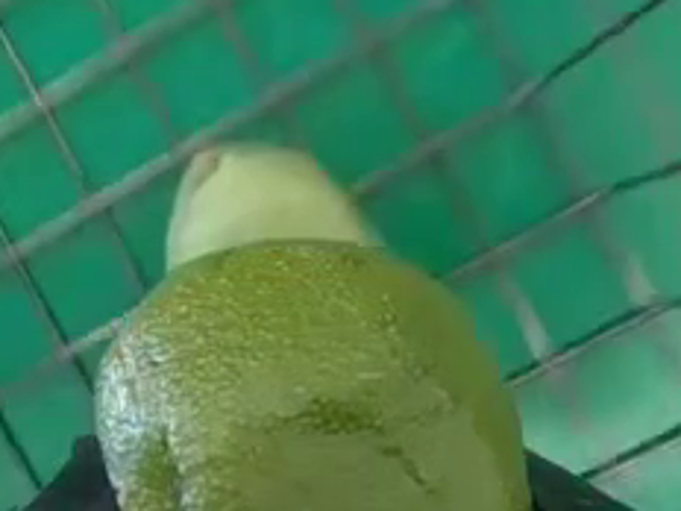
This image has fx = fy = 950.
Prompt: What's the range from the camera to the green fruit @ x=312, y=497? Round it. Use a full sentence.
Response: The distance from the camera to the green fruit @ x=312, y=497 is 8 cm.

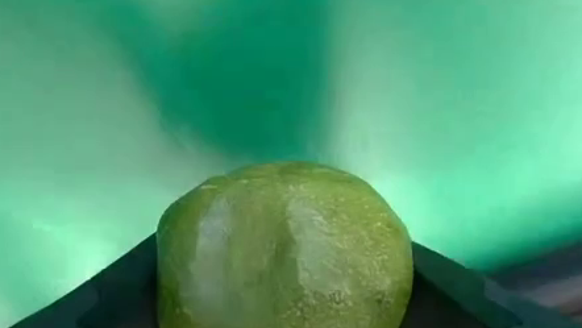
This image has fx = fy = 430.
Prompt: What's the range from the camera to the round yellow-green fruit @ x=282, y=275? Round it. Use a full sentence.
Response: The distance from the camera to the round yellow-green fruit @ x=282, y=275 is 7 cm.

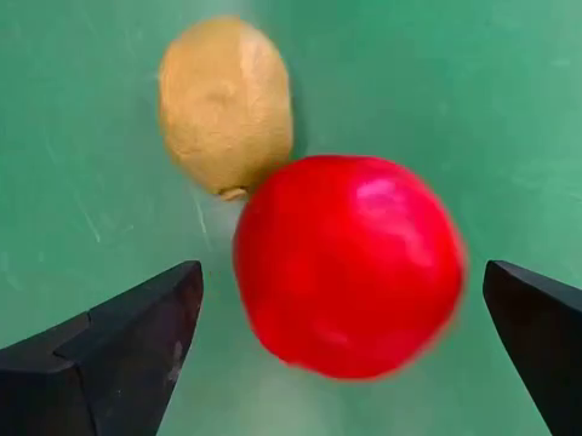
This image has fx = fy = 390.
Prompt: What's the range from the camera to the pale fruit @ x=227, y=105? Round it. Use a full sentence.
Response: The distance from the camera to the pale fruit @ x=227, y=105 is 12 cm.

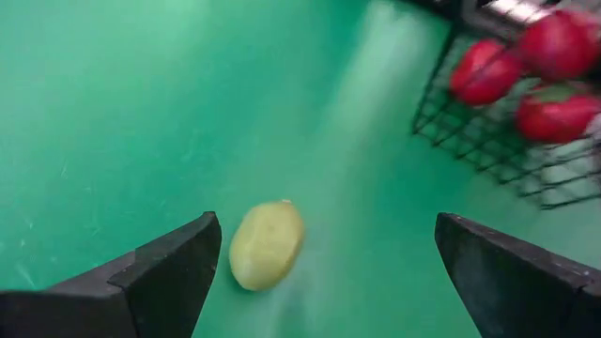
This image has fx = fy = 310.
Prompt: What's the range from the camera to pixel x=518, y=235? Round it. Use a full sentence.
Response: The distance from the camera to pixel x=518, y=235 is 29 cm.

